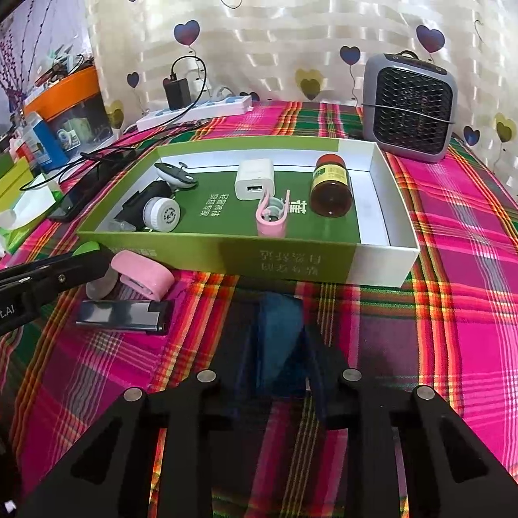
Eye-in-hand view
Question: Where along the depth axis is the dark blue stick, counting from the camera?
a. 118 mm
b. 177 mm
c. 79 mm
d. 53 mm
Answer: a

Question: Find the distance between the white charger and the camera.
a. 358 mm
b. 99 mm
c. 188 mm
d. 52 mm
Answer: c

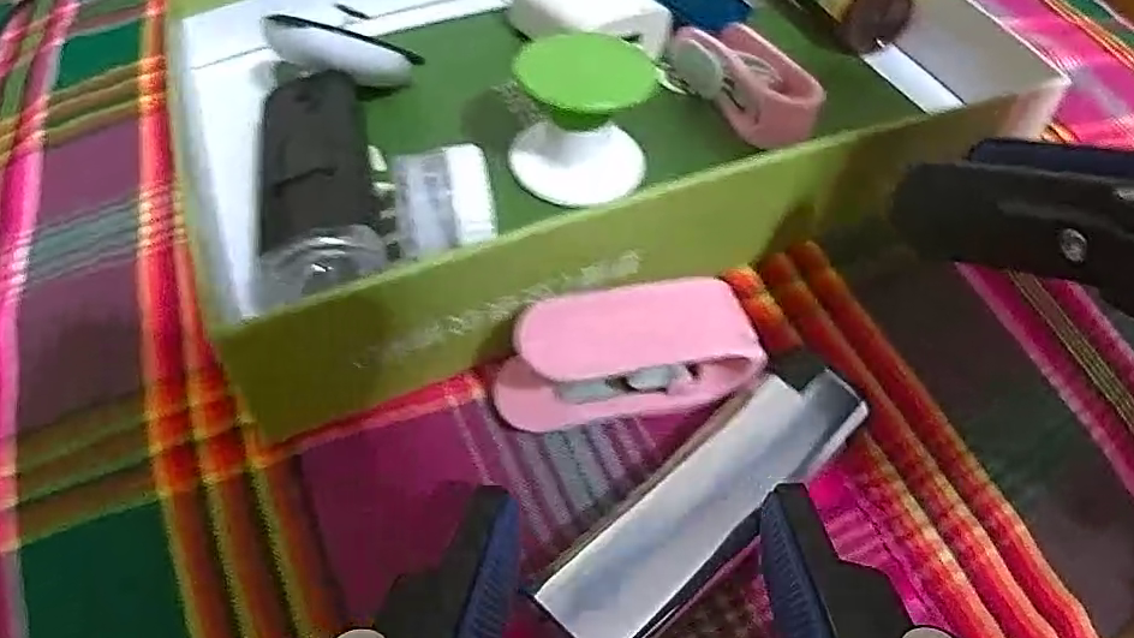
Question: Where along the depth axis is the silver bar, counting from the camera?
a. 86 mm
b. 122 mm
Answer: b

Question: Find the distance between the green box and the camera.
a. 228 mm
b. 131 mm
Answer: b

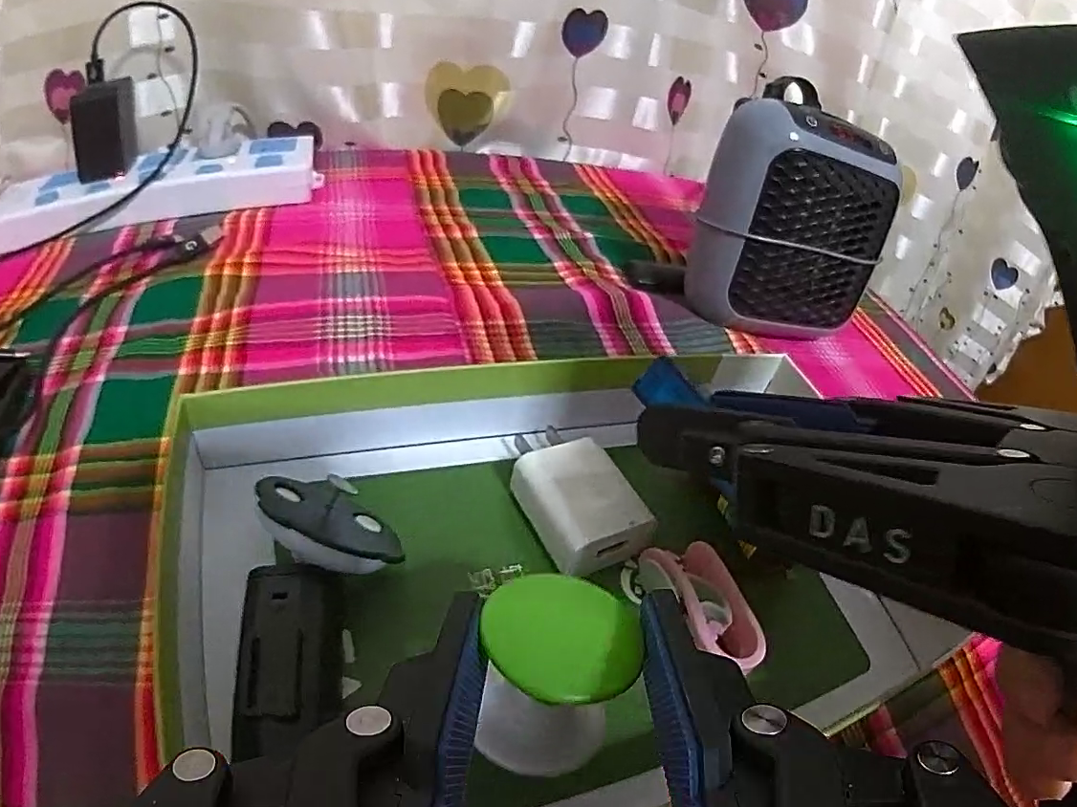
Question: Where along the depth axis is the green lid, counting from the camera?
a. 107 mm
b. 184 mm
Answer: a

Question: Find the distance between the pink clip and the camera.
a. 387 mm
b. 256 mm
c. 170 mm
Answer: c

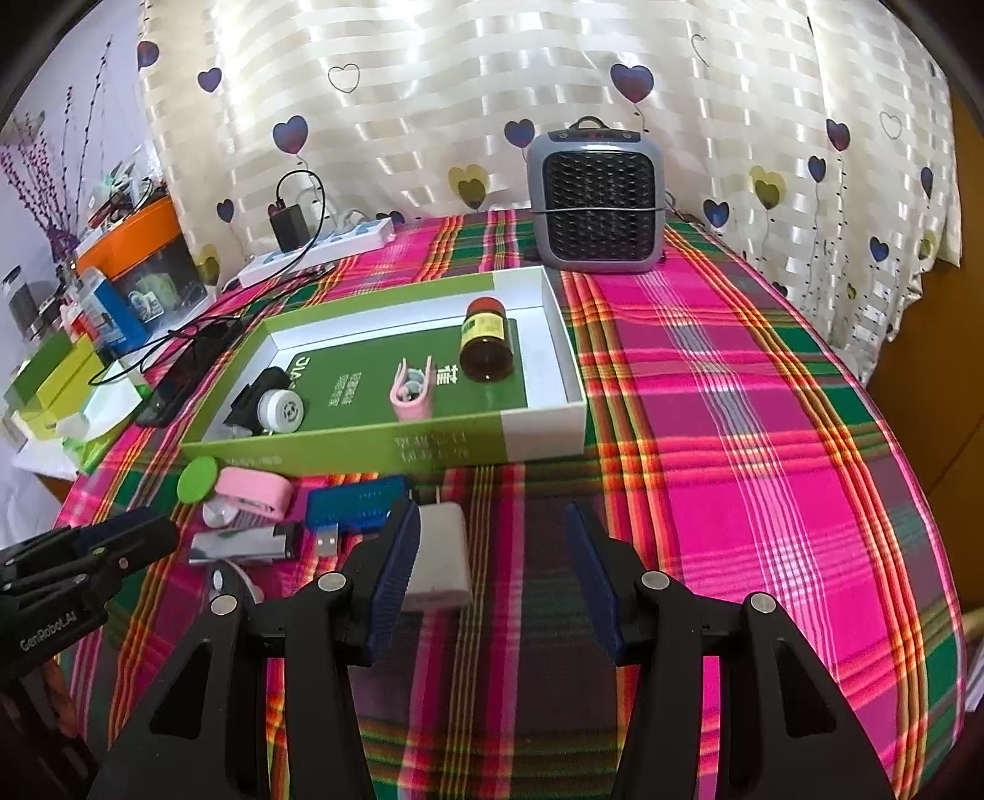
Question: Where along the depth axis is the white charger, counting from the camera?
a. 15 mm
b. 31 mm
c. 135 mm
d. 65 mm
Answer: c

Question: Find the distance between the brown bottle and the camera.
a. 94 mm
b. 210 mm
c. 141 mm
Answer: b

